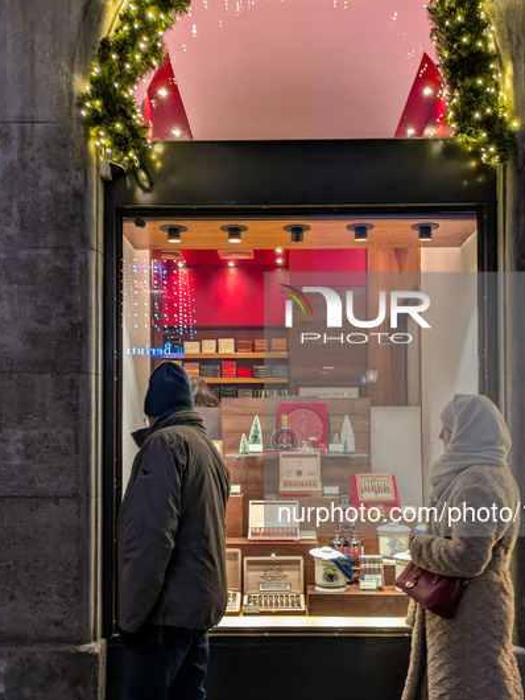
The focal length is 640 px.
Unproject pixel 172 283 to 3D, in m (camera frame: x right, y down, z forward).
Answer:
(-0.61, -0.44, 4.41)

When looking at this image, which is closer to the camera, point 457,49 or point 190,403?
point 190,403

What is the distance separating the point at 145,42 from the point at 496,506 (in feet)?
10.8

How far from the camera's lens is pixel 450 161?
13.3 ft

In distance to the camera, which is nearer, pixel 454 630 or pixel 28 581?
pixel 454 630

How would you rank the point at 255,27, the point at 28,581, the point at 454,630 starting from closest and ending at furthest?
the point at 454,630
the point at 28,581
the point at 255,27

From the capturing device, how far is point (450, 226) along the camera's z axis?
4.16 m

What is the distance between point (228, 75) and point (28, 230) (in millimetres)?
1680

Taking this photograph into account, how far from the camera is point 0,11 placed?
13.0 ft

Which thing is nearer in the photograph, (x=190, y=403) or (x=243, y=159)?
(x=190, y=403)

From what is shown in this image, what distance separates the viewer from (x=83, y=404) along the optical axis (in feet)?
12.2

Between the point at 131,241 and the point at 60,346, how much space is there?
0.87 m

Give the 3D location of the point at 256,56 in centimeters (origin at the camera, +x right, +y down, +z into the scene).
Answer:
(-4, -192, 442)

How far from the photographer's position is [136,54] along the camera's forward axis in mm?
3987

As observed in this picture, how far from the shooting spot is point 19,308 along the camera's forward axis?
3.77 m

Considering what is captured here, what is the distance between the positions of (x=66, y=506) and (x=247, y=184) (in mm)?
2211

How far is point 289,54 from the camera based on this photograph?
14.4 ft

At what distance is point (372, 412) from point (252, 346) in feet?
2.99

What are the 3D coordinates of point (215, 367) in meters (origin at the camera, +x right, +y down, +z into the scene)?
(-0.32, 0.13, 4.45)

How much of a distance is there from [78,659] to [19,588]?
526 mm

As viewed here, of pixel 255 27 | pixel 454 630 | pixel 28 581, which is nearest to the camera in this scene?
pixel 454 630

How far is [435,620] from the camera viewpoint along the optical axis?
9.74 ft

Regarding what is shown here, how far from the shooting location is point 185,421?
298 centimetres
